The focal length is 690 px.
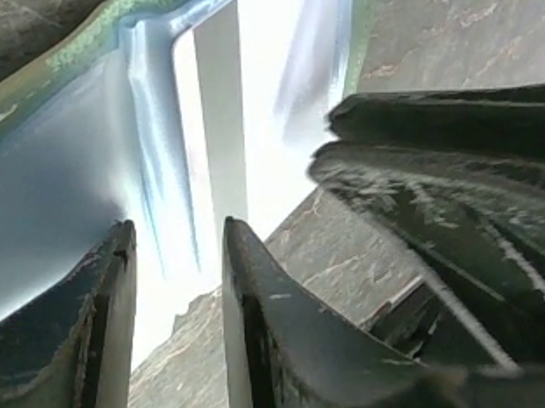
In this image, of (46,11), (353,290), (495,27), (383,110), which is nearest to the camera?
(46,11)

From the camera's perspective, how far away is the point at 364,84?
231mm

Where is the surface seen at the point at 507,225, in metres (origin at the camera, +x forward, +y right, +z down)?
(0.163, 0.053, 0.005)

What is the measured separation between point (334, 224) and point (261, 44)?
0.425 feet

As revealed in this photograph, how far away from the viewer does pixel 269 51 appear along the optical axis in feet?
0.52

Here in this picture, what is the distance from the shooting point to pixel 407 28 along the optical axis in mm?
237

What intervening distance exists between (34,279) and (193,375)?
11.1cm

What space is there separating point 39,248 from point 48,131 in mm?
26

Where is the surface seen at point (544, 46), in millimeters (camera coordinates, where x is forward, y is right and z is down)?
(413, 157, -93)

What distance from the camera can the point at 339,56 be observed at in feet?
0.63

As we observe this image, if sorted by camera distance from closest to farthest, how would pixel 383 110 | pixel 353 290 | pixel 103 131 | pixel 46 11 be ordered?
pixel 46 11
pixel 103 131
pixel 383 110
pixel 353 290

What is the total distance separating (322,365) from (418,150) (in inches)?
3.63

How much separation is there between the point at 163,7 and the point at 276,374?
0.247 feet

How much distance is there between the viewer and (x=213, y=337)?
0.767 feet

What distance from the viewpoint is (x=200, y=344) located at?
228 millimetres

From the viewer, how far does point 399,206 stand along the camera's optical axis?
16.9 centimetres

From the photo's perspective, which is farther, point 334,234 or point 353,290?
point 353,290

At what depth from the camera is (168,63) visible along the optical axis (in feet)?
0.43

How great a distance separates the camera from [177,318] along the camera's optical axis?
0.20 m

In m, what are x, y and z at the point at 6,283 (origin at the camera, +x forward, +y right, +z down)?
(0.130, -0.052, 0.016)

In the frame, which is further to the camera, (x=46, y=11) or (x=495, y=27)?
(x=495, y=27)

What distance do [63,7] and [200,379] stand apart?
162 millimetres

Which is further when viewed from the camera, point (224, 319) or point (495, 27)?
point (495, 27)
